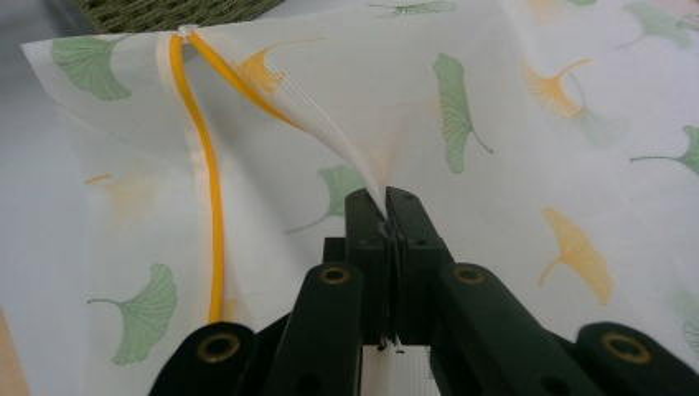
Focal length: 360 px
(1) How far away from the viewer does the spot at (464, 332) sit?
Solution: Roughly 6cm
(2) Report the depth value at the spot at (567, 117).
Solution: Roughly 24cm
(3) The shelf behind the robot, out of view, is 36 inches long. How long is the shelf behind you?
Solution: 36 inches
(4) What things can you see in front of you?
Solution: a leaf-print bag with a yellow zipper, a green woven item, your black gripper
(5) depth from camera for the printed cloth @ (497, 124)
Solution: Roughly 24cm
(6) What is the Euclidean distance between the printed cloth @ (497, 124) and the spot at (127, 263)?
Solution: Roughly 25cm
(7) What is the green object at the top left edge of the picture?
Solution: something woven, like a mat or basket
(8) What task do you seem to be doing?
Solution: You seem to be opening or closing the zipper on a leaf-print bag.
